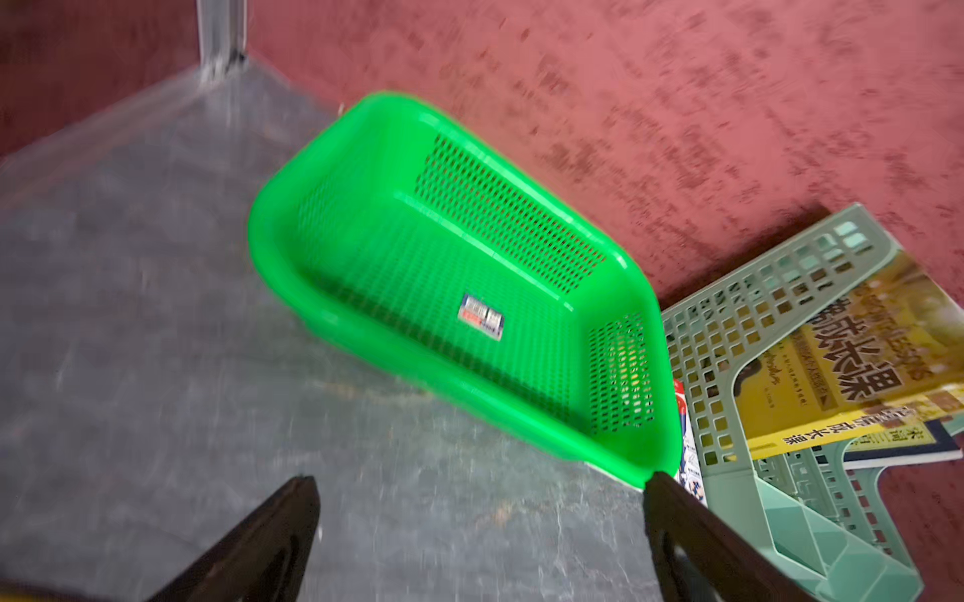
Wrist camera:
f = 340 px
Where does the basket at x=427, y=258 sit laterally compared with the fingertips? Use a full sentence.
The TCP must translate sideways to align with the basket at x=427, y=258, by 5.9 cm left.

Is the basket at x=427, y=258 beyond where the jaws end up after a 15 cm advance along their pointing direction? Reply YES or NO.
YES

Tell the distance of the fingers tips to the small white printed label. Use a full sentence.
The distance separating the small white printed label from the fingertips is 29.0 cm.

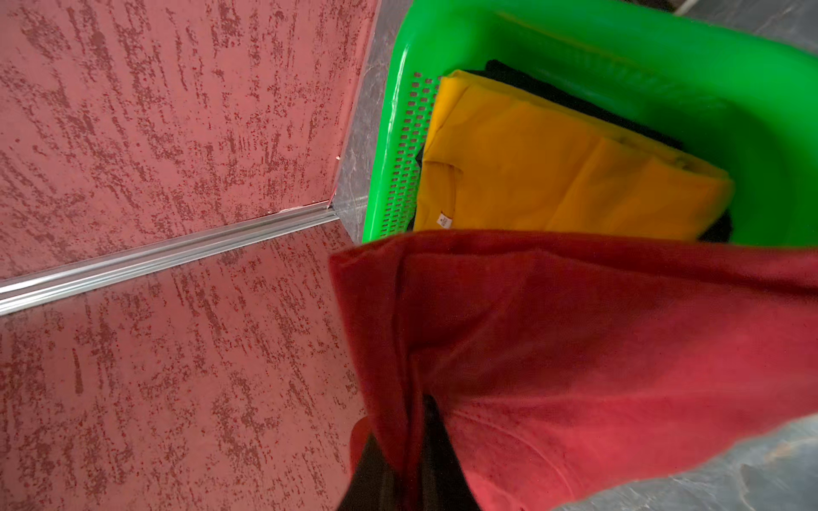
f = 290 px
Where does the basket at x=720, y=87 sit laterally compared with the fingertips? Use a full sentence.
The TCP must translate sideways to align with the basket, by 12.5 cm right.

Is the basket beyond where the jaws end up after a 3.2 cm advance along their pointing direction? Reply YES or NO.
YES

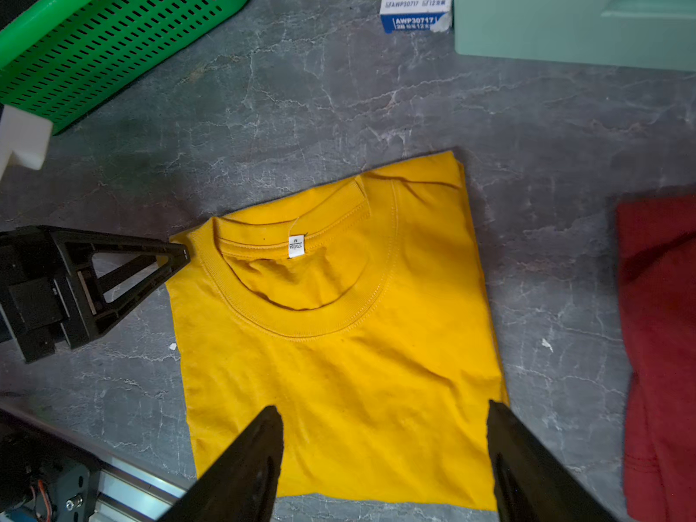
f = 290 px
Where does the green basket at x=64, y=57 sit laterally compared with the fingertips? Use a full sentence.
The TCP must translate sideways to align with the green basket, by 26.2 cm left.

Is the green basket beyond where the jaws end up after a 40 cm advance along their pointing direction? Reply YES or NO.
NO

